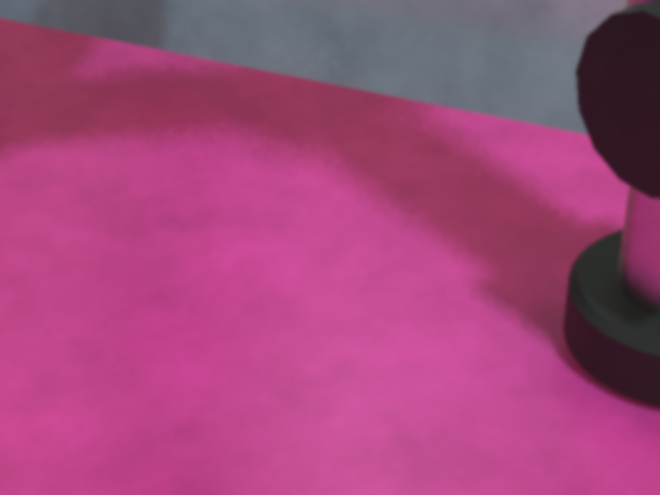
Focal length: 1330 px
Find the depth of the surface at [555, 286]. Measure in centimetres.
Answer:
around 65.1 centimeters
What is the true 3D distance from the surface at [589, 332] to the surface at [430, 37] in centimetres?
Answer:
around 35.0 centimeters
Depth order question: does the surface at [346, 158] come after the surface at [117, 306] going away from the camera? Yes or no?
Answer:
yes
